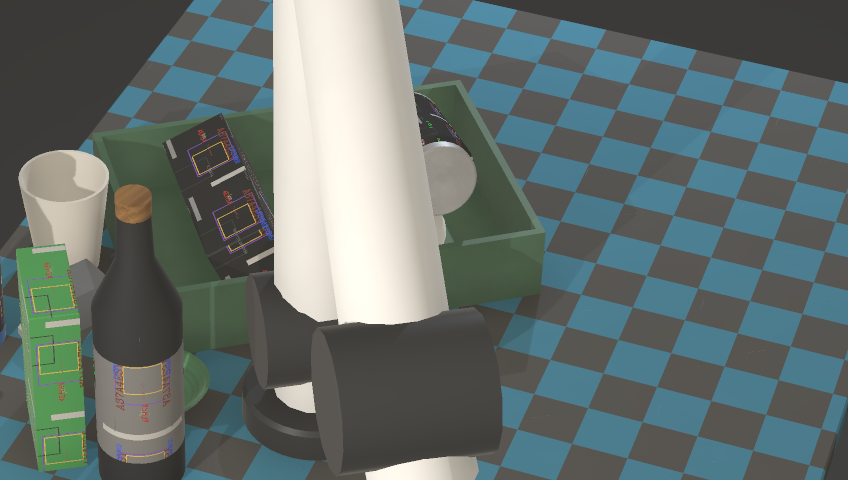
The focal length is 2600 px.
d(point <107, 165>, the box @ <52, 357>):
0.35 meters.
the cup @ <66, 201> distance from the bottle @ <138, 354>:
0.39 meters.
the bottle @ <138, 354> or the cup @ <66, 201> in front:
The bottle.
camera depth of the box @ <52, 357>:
2.20 meters.
